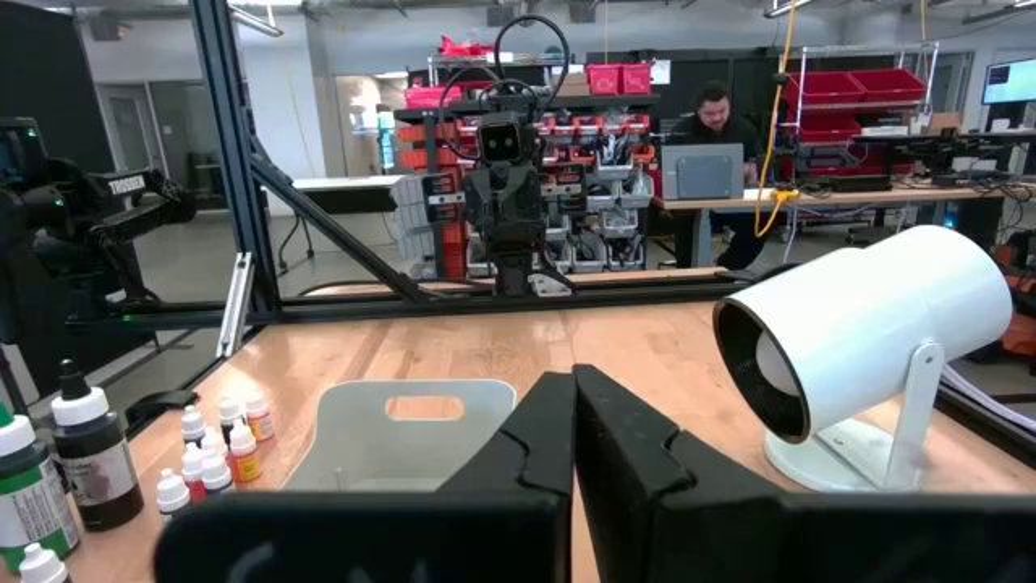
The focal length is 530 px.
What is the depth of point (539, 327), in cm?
69.4
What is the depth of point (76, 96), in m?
2.32
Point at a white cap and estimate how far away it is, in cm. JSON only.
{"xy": [174, 494], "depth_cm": 34.3}
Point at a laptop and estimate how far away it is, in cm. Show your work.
Pixel: (703, 169)
Opposite edges: (663, 173), (742, 171)
Size in the image = √((742 - 663)² + (173 - 171)²) = 79 px
Physical size ≈ 33.5 cm
Depth = focal length · physical size / size in the image = 530 · 33.5 / 79 = 224.7 cm
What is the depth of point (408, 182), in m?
2.71
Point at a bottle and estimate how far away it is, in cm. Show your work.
Pixel: (91, 446)
Opposite edges: (64, 362), (115, 526)
Size in the image = √((115 - 64)² + (526 - 362)²) = 172 px
Physical size ≈ 11.7 cm
Depth = focal length · physical size / size in the image = 530 · 11.7 / 172 = 36.1 cm
